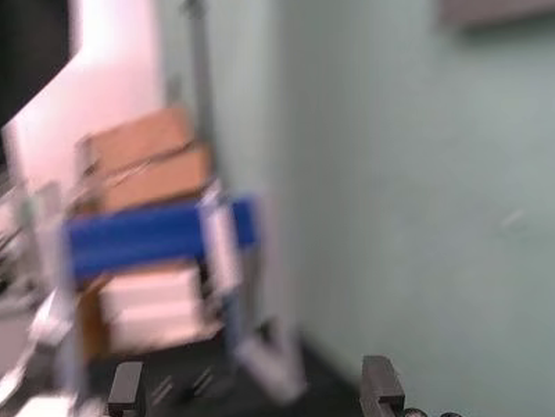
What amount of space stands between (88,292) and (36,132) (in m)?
0.90

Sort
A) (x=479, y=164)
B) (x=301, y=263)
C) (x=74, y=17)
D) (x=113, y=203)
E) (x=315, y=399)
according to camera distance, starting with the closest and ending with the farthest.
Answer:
1. (x=315, y=399)
2. (x=479, y=164)
3. (x=74, y=17)
4. (x=301, y=263)
5. (x=113, y=203)

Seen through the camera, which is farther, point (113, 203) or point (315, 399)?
point (113, 203)

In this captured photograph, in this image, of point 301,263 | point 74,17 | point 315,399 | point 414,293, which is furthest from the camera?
point 301,263

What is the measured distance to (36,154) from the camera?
261.0 centimetres

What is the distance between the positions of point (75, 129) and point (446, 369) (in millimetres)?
2197

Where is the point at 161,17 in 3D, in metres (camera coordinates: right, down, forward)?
(-0.559, -0.923, 2.558)

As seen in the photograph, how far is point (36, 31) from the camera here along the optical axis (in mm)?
1216

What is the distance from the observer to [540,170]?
2.615 feet

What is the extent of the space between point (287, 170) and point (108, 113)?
152.6 centimetres

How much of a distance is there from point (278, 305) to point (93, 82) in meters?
2.27

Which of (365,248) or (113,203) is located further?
(113,203)

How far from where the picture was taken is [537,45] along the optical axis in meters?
0.77

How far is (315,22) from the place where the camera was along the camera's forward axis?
1.27 metres

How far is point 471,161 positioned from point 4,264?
3.796 feet

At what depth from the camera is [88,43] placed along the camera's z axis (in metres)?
2.61

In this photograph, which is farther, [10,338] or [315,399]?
[10,338]

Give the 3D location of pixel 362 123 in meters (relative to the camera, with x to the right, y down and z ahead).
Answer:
(0.177, -0.180, 1.166)

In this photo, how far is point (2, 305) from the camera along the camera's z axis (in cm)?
127.7

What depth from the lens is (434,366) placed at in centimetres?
108.2

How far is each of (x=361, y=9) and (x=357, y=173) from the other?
0.34m

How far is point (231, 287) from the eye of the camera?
2.284ft

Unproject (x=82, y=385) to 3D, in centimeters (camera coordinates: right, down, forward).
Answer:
(-22.4, 20.4, 61.6)
